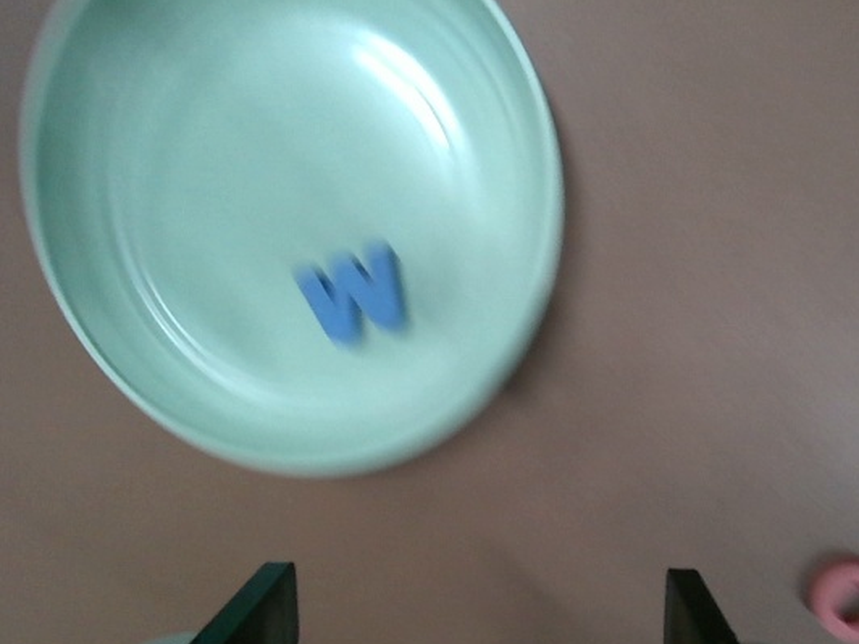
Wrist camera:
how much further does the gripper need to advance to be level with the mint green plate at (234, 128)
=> 8.5 cm along the approach axis.
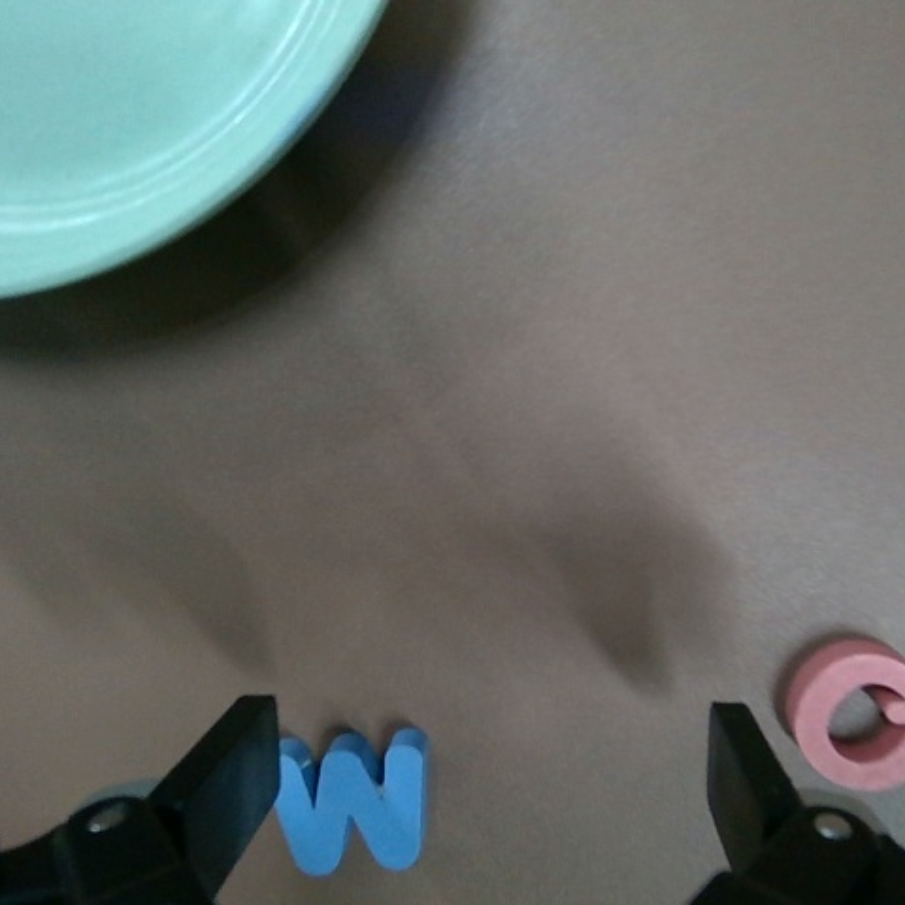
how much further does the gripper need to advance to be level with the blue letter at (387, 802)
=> 0.6 cm along the approach axis.
